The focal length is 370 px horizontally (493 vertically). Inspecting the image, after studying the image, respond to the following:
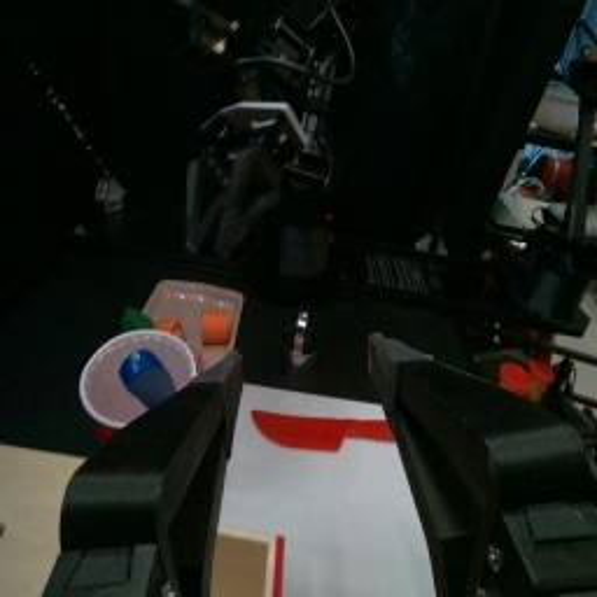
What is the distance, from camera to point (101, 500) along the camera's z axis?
6.9cm

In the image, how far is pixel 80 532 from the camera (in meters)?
0.068

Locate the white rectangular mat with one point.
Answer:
(315,502)

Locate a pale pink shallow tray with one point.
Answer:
(183,299)

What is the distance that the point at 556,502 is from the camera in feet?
0.236

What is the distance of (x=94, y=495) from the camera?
0.229ft

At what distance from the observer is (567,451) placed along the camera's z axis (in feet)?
0.238

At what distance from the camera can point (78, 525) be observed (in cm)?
6.9
